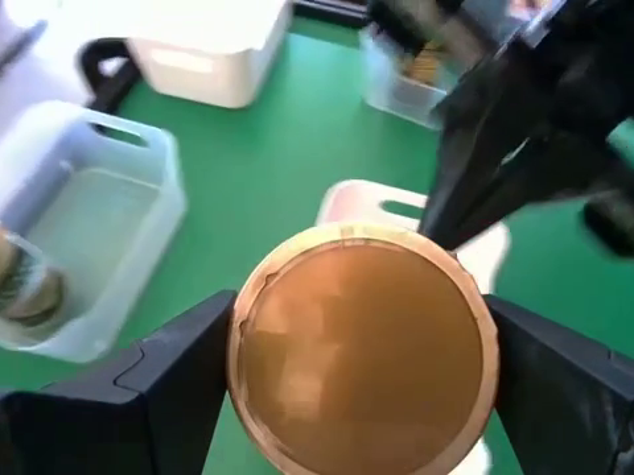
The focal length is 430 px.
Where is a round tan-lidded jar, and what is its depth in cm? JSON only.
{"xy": [363, 350], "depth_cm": 8.8}
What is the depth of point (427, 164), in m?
0.443
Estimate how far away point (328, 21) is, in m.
0.553
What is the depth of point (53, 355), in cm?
29.2
